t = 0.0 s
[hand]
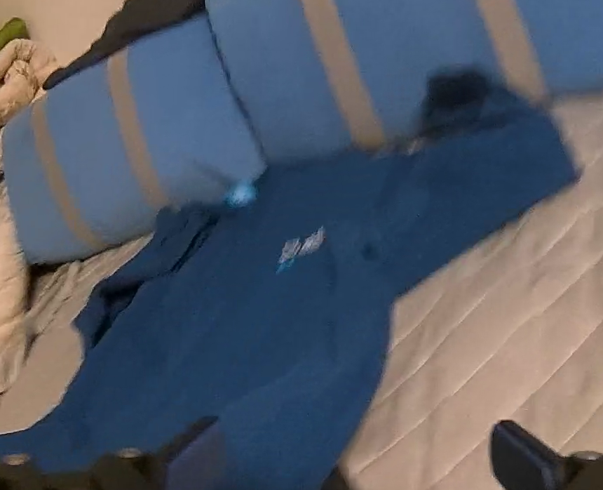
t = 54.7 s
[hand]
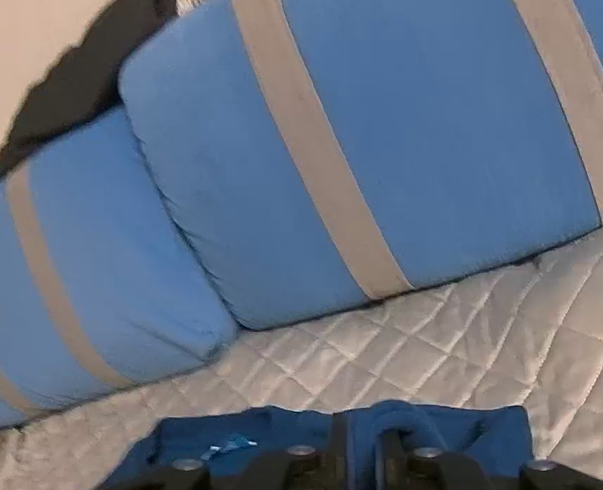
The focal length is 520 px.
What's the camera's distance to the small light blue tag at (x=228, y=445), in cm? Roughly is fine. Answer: Approx. 43 centimeters.
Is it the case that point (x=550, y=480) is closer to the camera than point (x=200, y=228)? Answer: Yes.
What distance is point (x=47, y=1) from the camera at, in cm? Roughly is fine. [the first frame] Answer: Approx. 111 centimeters.
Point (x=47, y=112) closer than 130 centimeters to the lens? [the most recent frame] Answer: Yes.
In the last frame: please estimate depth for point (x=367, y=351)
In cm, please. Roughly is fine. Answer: Approx. 46 centimeters.
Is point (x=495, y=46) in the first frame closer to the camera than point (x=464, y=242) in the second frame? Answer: No.
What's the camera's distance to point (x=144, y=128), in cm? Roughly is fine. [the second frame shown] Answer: Approx. 51 centimeters.
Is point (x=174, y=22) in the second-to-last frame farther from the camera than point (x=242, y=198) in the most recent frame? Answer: Yes.
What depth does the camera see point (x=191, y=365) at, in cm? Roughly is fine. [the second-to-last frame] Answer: Approx. 52 centimeters.
